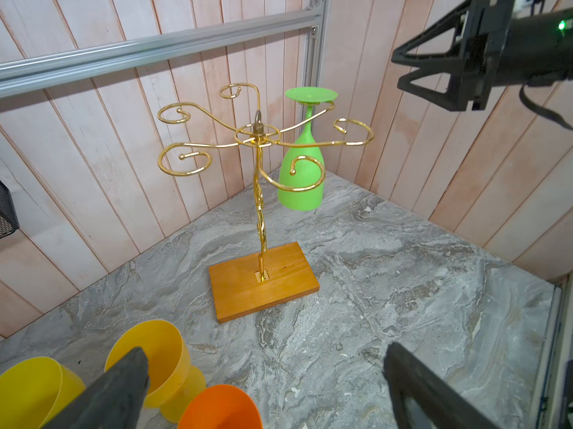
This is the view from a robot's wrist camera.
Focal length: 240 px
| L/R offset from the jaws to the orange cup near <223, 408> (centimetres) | 4.7 left |
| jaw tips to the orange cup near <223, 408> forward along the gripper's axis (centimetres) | 9.9 |
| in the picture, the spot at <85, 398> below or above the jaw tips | below |
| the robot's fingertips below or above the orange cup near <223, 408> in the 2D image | above |
